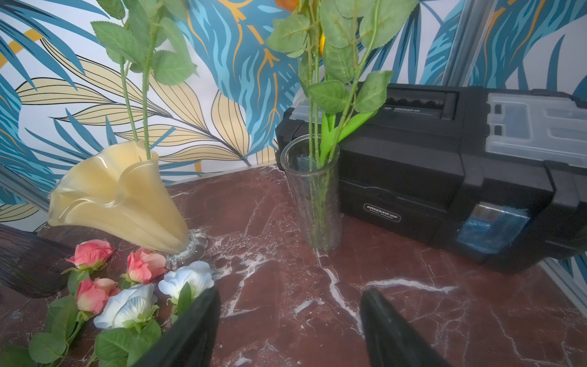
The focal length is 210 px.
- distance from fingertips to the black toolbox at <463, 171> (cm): 25.8
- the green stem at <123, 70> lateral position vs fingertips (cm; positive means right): -25.5
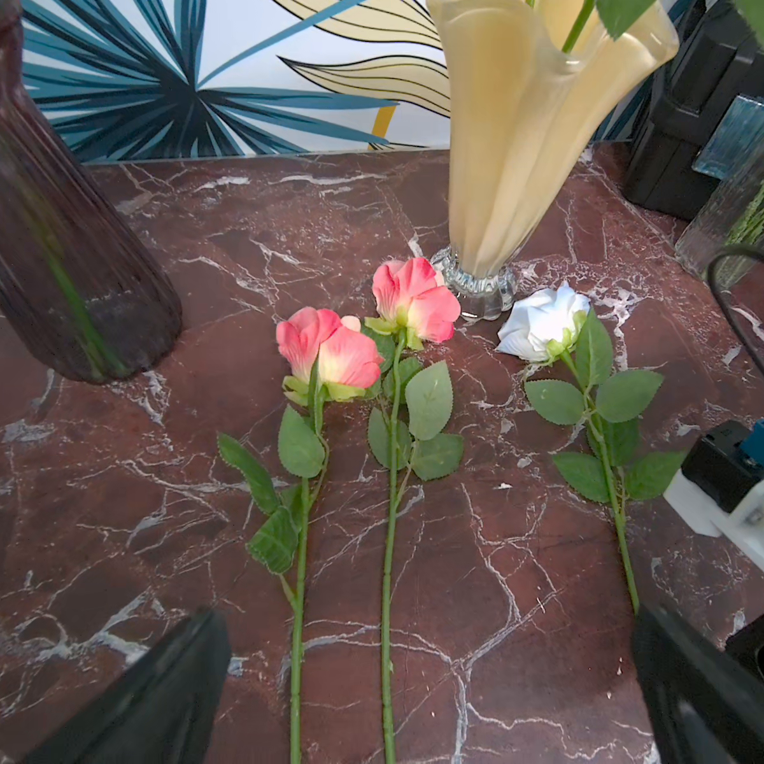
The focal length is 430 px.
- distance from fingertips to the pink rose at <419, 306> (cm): 28.4
